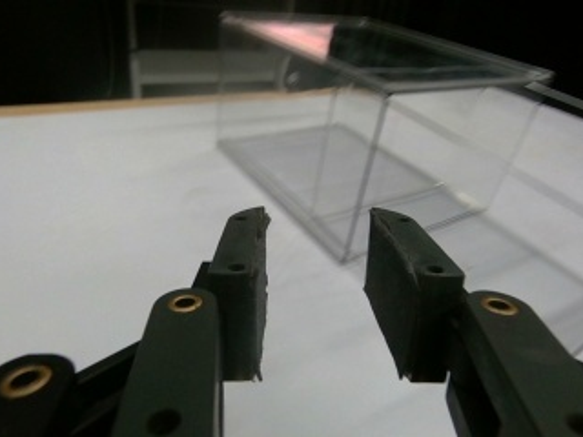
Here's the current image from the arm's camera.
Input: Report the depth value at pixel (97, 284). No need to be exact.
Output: Roughly 8 in from the viewpoint.
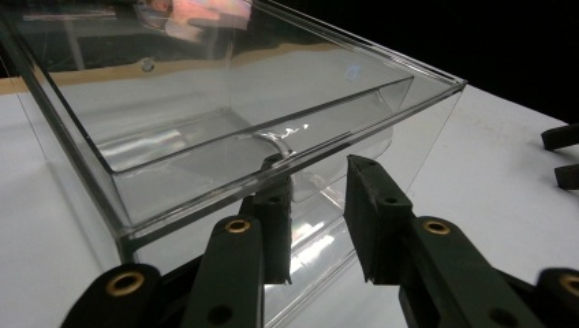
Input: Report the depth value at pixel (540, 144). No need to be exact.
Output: Roughly 14 in from the viewpoint.
